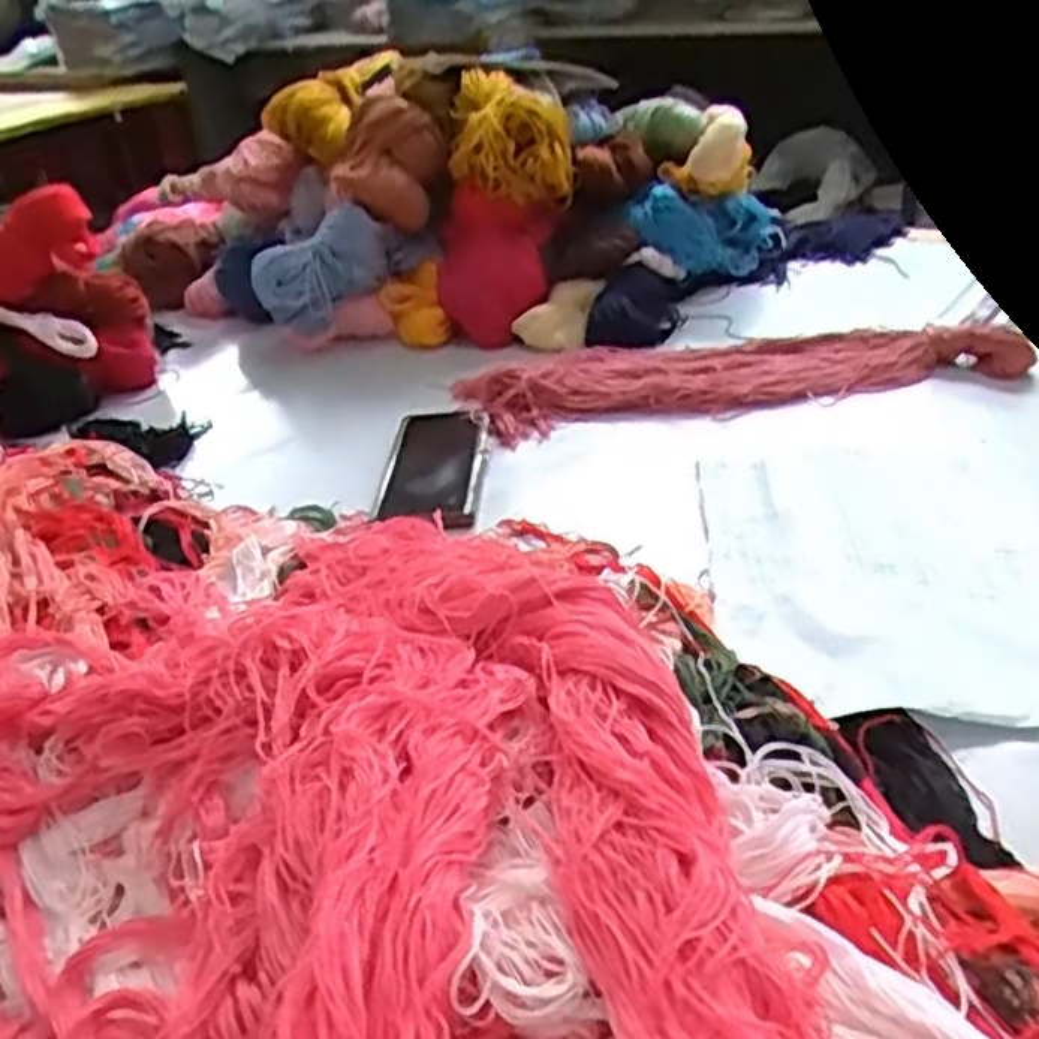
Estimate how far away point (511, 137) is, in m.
0.905
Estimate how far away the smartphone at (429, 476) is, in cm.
75.5
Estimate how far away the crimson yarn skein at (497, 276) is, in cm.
95.4
